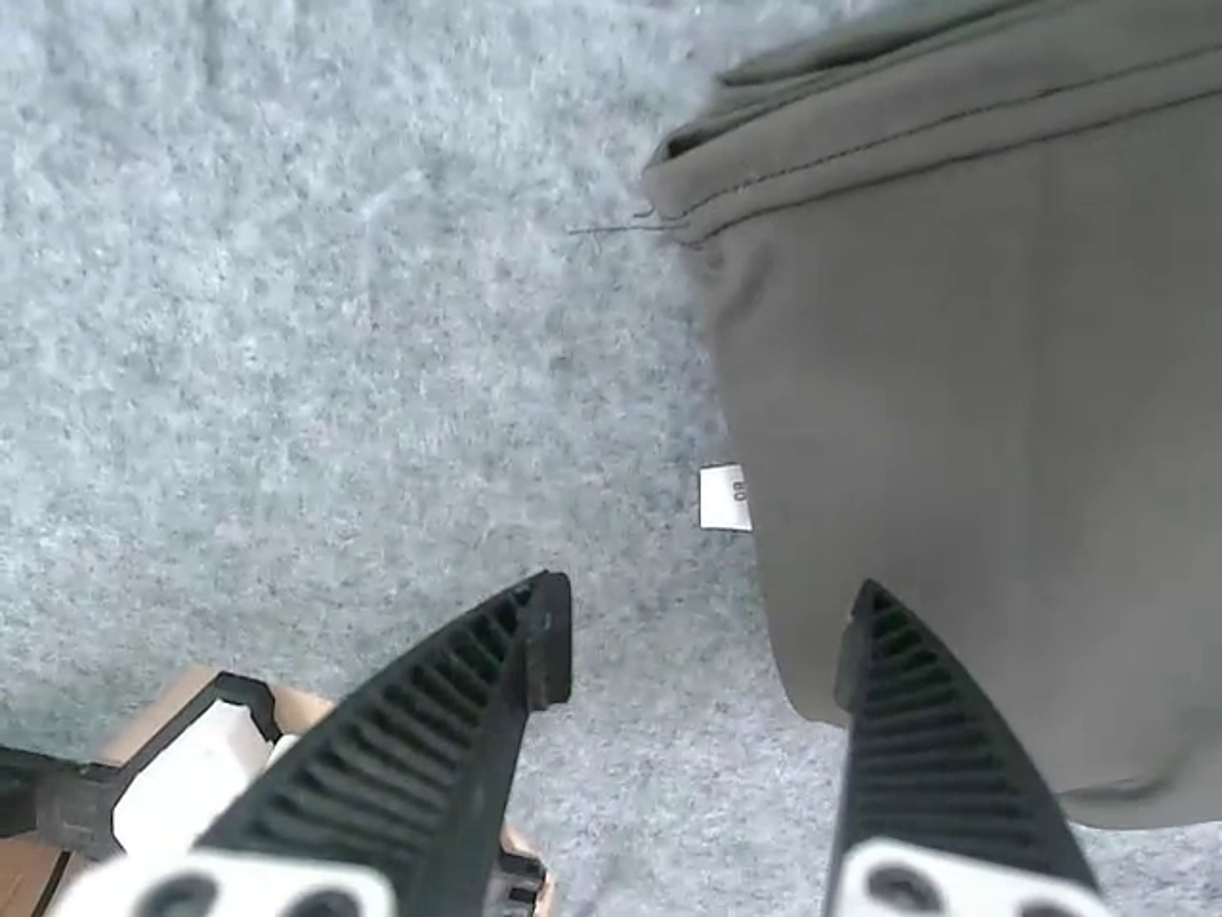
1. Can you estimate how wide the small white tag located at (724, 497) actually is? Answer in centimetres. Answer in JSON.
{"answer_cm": 1.1}
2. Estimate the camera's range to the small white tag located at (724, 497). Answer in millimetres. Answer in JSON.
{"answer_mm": 196}
